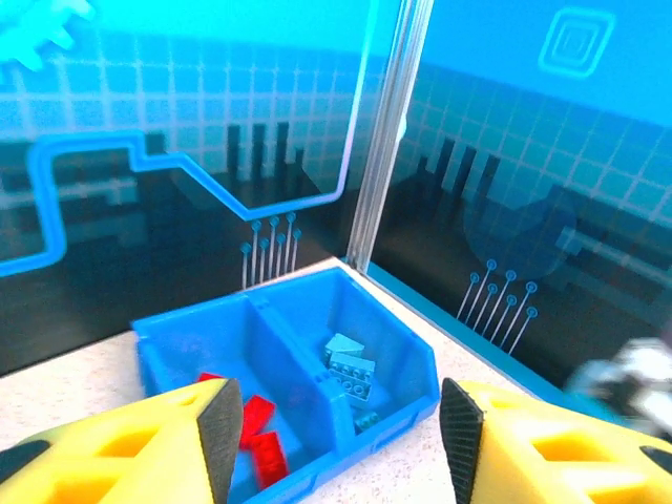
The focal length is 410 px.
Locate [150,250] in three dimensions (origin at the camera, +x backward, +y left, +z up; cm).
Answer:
(-57.8, 26.3, 0.1)

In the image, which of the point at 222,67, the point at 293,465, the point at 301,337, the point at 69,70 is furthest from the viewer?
the point at 301,337

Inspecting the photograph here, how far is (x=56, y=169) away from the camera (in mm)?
450

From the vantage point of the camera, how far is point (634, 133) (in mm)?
509

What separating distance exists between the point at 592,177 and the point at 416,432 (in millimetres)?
420

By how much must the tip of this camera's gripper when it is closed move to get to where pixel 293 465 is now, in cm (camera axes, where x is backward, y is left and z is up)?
(-37.6, 5.0, -21.3)

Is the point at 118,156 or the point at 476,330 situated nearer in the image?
the point at 118,156

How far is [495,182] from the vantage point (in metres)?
0.66

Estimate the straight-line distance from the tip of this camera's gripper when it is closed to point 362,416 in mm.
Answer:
456

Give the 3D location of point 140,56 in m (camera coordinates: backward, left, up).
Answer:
(-0.454, 0.219, 0.219)

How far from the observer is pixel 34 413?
18.70 inches

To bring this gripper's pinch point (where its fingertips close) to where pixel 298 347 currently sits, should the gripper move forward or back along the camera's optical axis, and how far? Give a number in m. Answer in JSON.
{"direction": "forward", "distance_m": 0.391}

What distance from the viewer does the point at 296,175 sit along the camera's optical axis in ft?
2.30

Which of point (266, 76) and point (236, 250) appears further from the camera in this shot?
point (236, 250)

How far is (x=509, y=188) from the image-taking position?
64.5 centimetres

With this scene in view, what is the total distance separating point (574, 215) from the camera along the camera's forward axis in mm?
584

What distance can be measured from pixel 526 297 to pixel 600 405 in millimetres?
492

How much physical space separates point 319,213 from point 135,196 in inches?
13.59

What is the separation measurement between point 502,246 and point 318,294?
31.6cm

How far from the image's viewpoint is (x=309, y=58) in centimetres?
60.2

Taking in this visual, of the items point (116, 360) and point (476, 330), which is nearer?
point (116, 360)

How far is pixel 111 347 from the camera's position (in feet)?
1.89

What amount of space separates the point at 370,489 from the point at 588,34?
0.62m

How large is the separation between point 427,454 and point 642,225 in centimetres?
40.6

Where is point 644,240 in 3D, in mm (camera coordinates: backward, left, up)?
(-529, -404, 14)

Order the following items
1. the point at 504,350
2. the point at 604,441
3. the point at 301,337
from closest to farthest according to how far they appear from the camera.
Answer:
the point at 604,441 → the point at 301,337 → the point at 504,350

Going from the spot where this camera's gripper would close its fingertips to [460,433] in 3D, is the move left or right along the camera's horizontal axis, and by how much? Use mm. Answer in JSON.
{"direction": "right", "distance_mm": 23}
